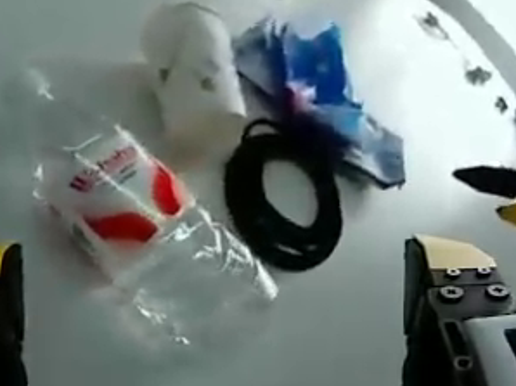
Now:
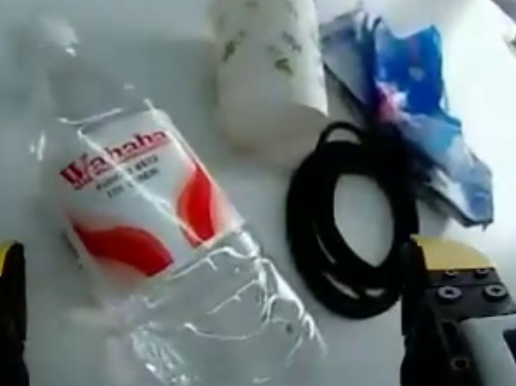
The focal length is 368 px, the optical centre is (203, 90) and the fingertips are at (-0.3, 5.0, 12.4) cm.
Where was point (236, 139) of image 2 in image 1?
[178, 142]
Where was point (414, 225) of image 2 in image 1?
[335, 196]
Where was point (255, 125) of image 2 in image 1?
[191, 131]
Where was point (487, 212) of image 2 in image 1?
[400, 174]
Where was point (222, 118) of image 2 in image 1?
[166, 128]
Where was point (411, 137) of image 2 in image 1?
[322, 122]
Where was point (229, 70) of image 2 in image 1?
[166, 92]
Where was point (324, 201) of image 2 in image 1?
[255, 183]
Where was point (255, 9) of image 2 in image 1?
[180, 42]
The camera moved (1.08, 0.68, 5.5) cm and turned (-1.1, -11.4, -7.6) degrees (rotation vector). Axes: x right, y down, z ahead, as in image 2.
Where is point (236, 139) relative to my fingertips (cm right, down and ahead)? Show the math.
In image 1: (178, 142)
Lens distortion: small
With the camera's turn undone = (178, 142) rotated by (1.1, 11.4, 7.6) degrees = (245, 136)
Shift in x = 245 - 236 = 9 px, too small to triangulate
Depth: about 19.4 cm
Right of the camera = (x - centre x) * depth / focal length = (236 - 203) * 19.4 / 368 = 1.7 cm
Down from the camera = (y - centre y) * depth / focal length = (139 - 90) * 19.4 / 368 = 2.6 cm
Offset = (right, down, depth) - fingertips = (1.7, 2.6, 19.4) - (-0.3, 5.0, 12.4) = (2.0, -2.4, 7.0) cm
Would the fingertips close on that exact spot? no
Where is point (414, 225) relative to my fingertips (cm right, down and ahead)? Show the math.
In image 1: (335, 196)
Lens distortion: too large to triangulate
Depth: about 20.0 cm
Right of the camera: about 13.9 cm
Down from the camera: about 8.9 cm
Offset = (right, down, depth) - fingertips = (13.9, 8.9, 20.0) - (-0.3, 5.0, 12.4) = (14.2, 3.9, 7.6) cm
Would the fingertips close on that exact spot? no
